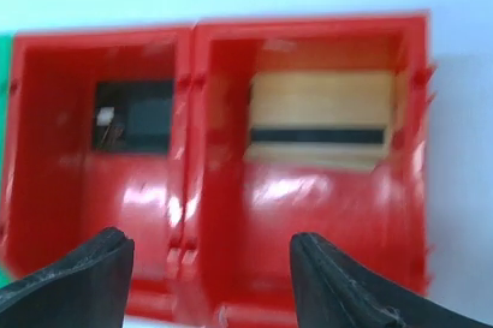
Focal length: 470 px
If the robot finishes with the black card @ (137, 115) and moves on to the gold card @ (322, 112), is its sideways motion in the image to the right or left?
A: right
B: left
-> A
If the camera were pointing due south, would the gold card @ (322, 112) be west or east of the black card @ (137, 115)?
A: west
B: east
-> A
